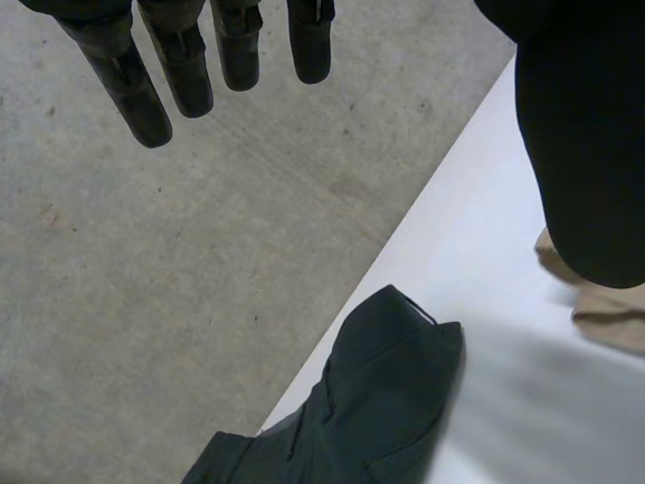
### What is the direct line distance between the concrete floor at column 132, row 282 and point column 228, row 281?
5.2 inches.

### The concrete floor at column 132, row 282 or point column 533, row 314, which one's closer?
Point column 533, row 314.

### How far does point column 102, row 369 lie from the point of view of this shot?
23.8 inches.

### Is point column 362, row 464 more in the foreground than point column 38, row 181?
Yes.

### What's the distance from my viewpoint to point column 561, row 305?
11.3 inches.

